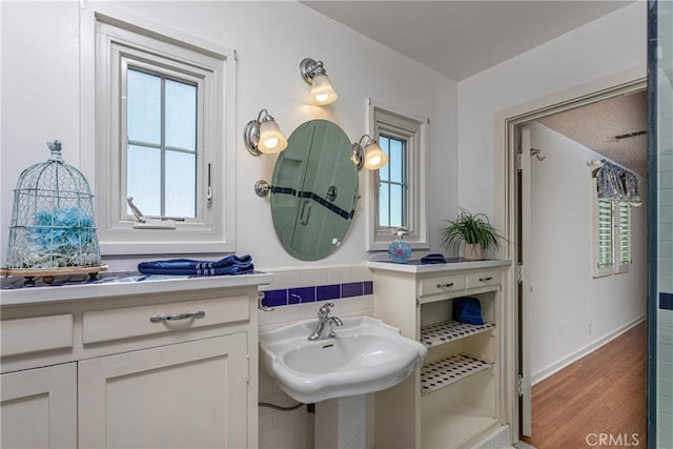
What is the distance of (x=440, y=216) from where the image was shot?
2250mm

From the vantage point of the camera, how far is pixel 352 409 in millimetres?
1391

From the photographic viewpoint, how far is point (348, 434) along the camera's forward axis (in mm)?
1379

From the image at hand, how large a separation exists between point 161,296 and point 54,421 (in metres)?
0.35

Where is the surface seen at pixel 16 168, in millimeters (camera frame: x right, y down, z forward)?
(-997, -174, 1008)

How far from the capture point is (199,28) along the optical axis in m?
1.34

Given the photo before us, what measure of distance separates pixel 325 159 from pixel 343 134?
0.62 feet

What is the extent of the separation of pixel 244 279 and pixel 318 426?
876mm

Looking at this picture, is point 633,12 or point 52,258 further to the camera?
point 633,12

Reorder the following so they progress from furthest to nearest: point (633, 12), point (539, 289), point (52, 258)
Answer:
point (539, 289)
point (633, 12)
point (52, 258)

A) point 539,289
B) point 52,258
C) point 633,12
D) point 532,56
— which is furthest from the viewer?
point 539,289

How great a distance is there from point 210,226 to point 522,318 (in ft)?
6.54

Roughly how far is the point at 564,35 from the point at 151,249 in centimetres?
237

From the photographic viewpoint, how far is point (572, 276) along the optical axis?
3176mm

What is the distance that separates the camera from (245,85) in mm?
1451

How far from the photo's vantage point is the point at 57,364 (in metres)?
0.78

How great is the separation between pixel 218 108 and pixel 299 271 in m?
0.81

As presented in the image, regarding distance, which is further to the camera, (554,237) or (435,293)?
(554,237)

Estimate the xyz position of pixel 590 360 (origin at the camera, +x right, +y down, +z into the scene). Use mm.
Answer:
(2554, 1364, 3254)

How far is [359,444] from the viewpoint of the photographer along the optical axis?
4.64ft

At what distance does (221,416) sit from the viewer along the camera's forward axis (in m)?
1.02

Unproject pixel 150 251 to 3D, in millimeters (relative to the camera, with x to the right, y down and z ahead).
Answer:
(-686, 101, 1196)

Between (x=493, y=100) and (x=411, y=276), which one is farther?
(x=493, y=100)
